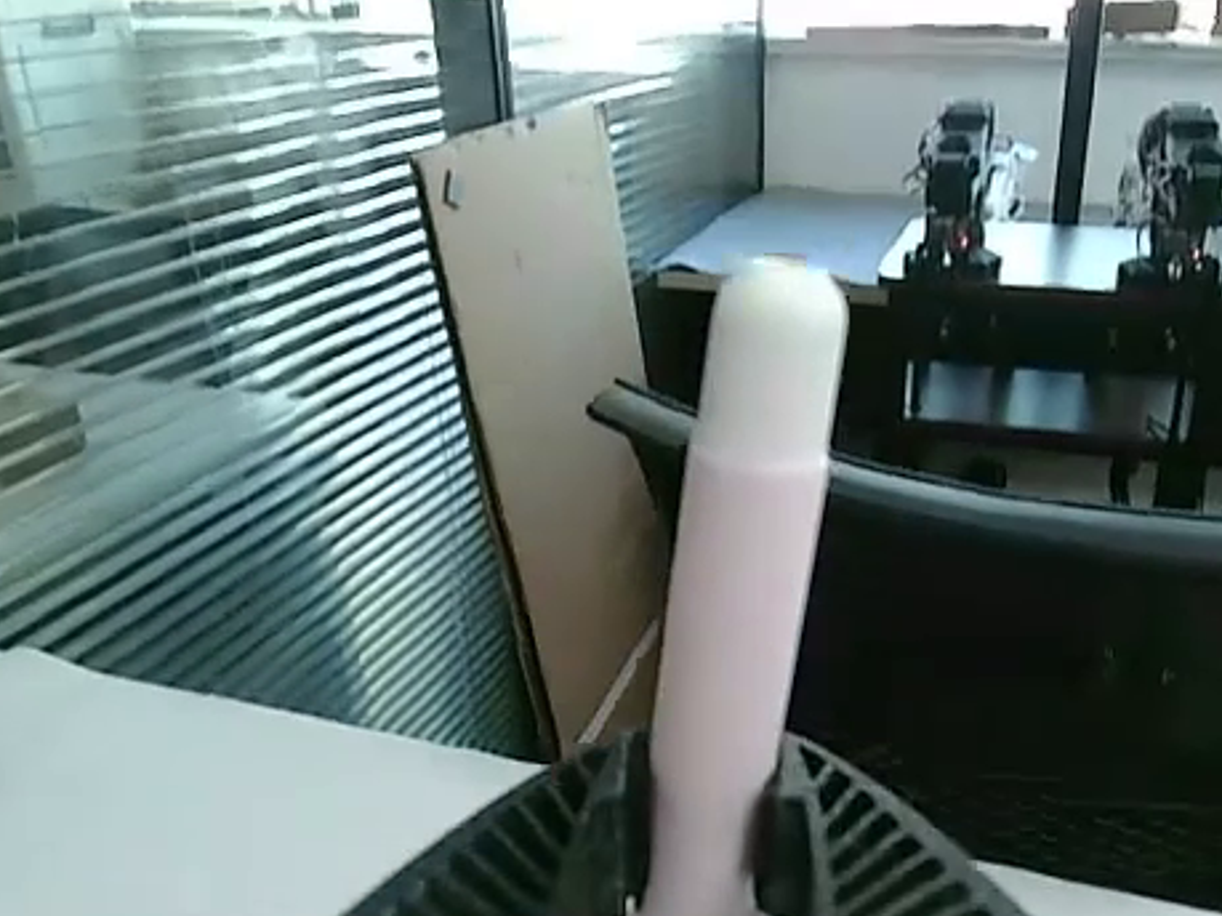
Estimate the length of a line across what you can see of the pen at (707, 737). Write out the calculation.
Physical span ≈ 1.4 cm
Edges: (650, 731), (779, 745)
Span in the image = √((779 - 650)² + (745 - 731)²) = 130 px
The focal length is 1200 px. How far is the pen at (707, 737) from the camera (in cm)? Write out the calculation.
Distance = focal length · physical span / span in the image = 1200 · 1.4 / 130 = 12.9 cm
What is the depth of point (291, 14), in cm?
107.4
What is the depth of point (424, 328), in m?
1.321
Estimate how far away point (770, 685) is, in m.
0.128
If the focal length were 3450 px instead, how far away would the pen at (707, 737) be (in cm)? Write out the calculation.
Distance = focal length · physical span / span in the image = 3450 · 1.4 / 130 = 37.2 cm
